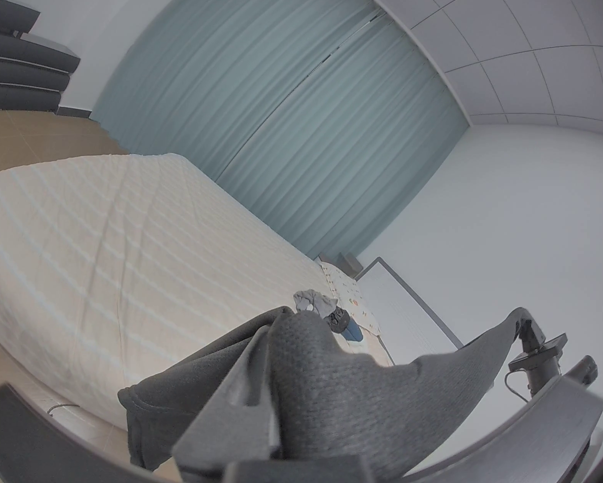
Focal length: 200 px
depth to pixel <148, 172> (cm) = 75.9
estimated depth of pixel <135, 79> (cm) = 113.2
range pixel <171, 210> to pixel <148, 172> (cm) = 29.1
pixel <398, 276> camera range (cm) = 165.4
